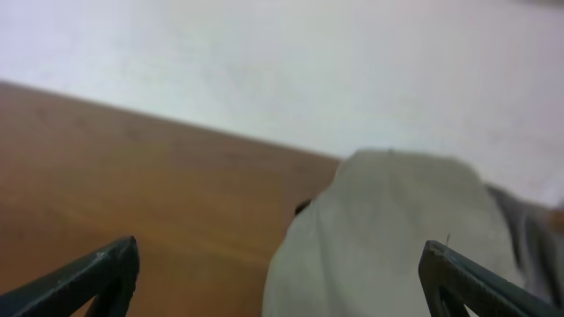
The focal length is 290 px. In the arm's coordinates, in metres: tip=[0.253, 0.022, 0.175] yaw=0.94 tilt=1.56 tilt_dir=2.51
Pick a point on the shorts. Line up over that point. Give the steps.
Shorts: at (387, 238)
Spot straight below the gripper: below the image
Gap right in the image: about 0.151 m
Gap up in the image: about 0.202 m
Image right, in the arm's axes = (cos(yaw), sin(yaw)) = (cos(0.94), sin(0.94)) = (0.590, 0.808)
Image up, in the arm's axes = (-sin(yaw), cos(yaw)) = (-0.808, 0.590)
Move = gap right * image right + gap up * image up = 0.151 * (0.590, 0.808) + 0.202 * (-0.808, 0.590) = (-0.074, 0.241) m
New position = tip + move = (0.253, 0.022) + (-0.074, 0.241) = (0.179, 0.263) m
Length of the move = sqrt((-0.074)^2 + 0.241^2) = 0.252 m
Lined up already (within 0.02 m)? 0.252 >= 0.02, so no
